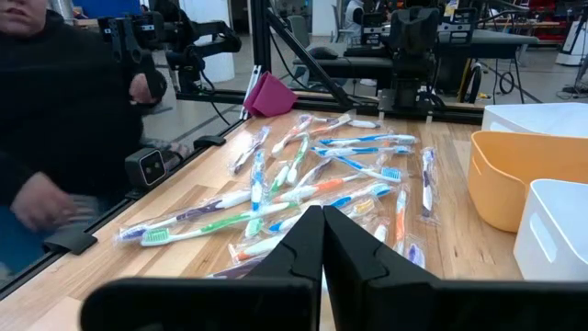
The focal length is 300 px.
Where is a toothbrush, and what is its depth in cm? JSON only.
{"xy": [235, 198], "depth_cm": 40.7}
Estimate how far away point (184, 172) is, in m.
0.490
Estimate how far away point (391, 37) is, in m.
0.520
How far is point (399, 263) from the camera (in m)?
0.065
